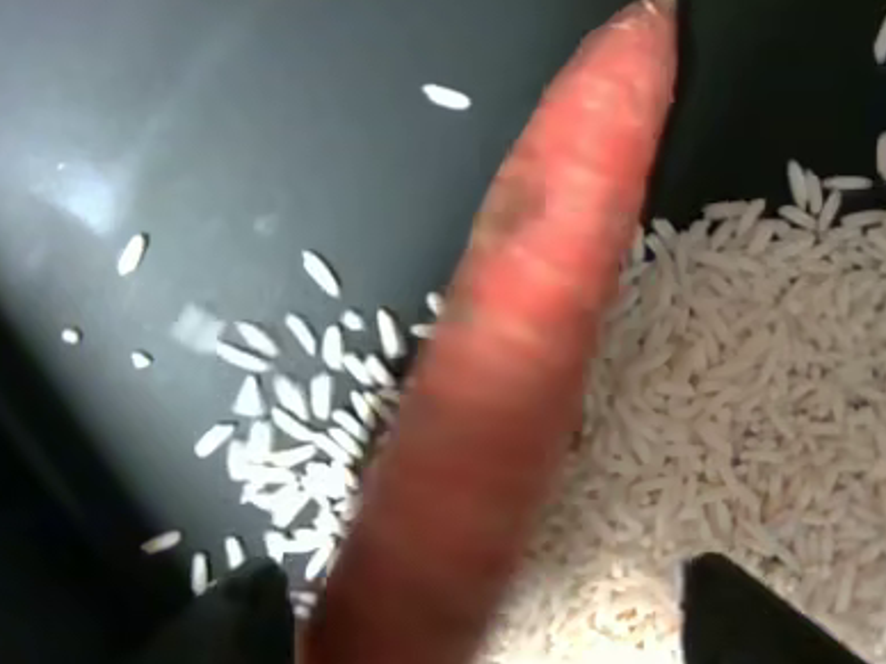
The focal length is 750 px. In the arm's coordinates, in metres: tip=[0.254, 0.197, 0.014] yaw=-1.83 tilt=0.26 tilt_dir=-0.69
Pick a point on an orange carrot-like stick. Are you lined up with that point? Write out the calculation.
Orange carrot-like stick: pixel (496, 354)
Spot straight below the gripper: (470, 594)
Gap right in the image ≈ 0.002 m
Gap up in the image ≈ 0.034 m
Image right, in the arm's axes = (cos(yaw), sin(yaw)) = (cos(-1.83), sin(-1.83)) = (-0.256, -0.967)
Image up, in the arm's axes = (-sin(yaw), cos(yaw)) = (0.967, -0.256)
Move = gap right × image right + gap up × image up = 0.002 × (-0.256, -0.967) + 0.034 × (0.967, -0.256) = (0.032, -0.011) m
Target = tip + move = (0.254, 0.197) + (0.032, -0.011) = (0.286, 0.186) m
Distance to move = √(0.032² + (-0.011)²) = 0.034 m
Lined up (within 0.02 m)? 0.034 ≥ 0.02, so no
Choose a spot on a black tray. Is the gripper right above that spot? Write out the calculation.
Black tray: pixel (85, 149)
Spot straight below the gripper: (470, 594)
Gap right in the image ≈ -0.051 m
Gap up in the image ≈ 0.056 m
Image right, in the arm's axes = (cos(yaw), sin(yaw)) = (cos(-1.83), sin(-1.83)) = (-0.256, -0.967)
Image up, in the arm's axes = (-sin(yaw), cos(yaw)) = (0.967, -0.256)
Move = gap right × image right + gap up × image up = -0.051 × (-0.256, -0.967) + 0.056 × (0.967, -0.256) = (0.067, 0.035) m
Target = tip + move = (0.254, 0.197) + (0.067, 0.035) = (0.321, 0.232) m
Distance to move = √(0.067² + 0.035²) = 0.076 m
Lined up (within 0.02 m)? 0.076 ≥ 0.02, so no
